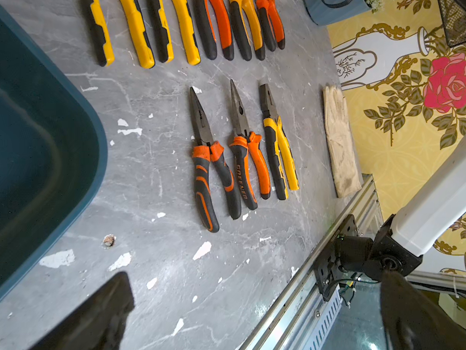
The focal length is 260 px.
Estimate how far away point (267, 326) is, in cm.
35.1
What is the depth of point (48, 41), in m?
0.214
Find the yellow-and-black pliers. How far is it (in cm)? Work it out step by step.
Location: (277, 143)
Edges: (261, 85), (284, 177)
Size in the image = √((284 - 261)² + (177 - 85)²) = 95 px
Real size ≈ 14.9 cm
Depth = focal length × real size / size in the image = 260 × 14.9 / 95 = 40.8 cm
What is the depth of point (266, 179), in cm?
37.5
